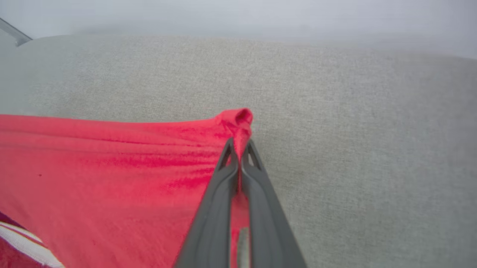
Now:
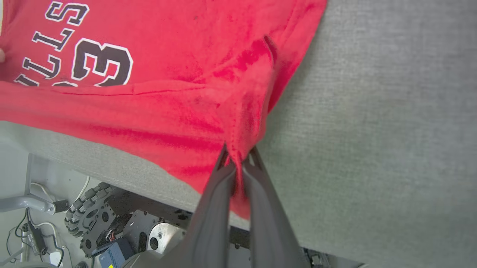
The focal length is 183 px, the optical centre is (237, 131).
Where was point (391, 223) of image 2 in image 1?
out of view
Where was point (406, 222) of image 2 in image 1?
out of view
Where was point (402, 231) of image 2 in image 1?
out of view
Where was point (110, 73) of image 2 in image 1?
out of view
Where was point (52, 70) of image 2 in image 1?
out of view
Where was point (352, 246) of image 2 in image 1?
out of view
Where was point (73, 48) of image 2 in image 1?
out of view
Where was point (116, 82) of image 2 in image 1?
out of view
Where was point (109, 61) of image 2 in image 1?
out of view
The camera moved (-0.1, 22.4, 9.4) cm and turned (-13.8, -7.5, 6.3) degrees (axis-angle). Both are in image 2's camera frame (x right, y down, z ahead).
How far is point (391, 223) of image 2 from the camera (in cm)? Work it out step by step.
In image 1: out of view, so can't triangulate
Depth: about 10.3 cm
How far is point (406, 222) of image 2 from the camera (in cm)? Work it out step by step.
In image 1: out of view, so can't triangulate
Depth: about 10.1 cm
